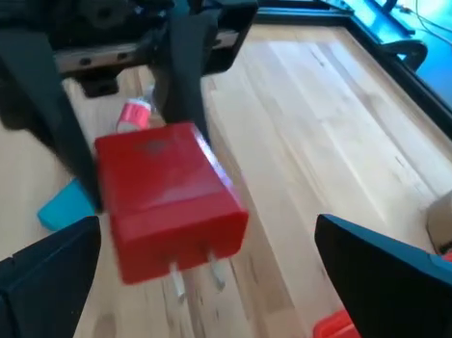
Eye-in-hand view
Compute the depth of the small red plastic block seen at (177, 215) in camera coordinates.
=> approx. 9.6 cm
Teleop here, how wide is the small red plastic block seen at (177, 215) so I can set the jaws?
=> approx. 4.2 cm
